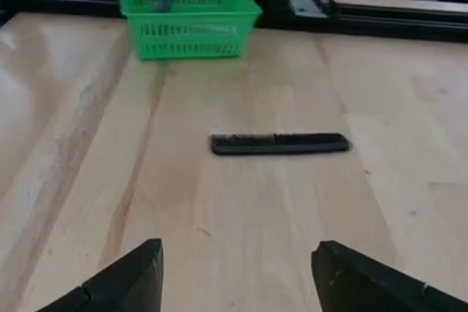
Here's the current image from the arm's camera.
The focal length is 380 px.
The separation between the fingertips and the black comb at 236,144 measures 9.1in.
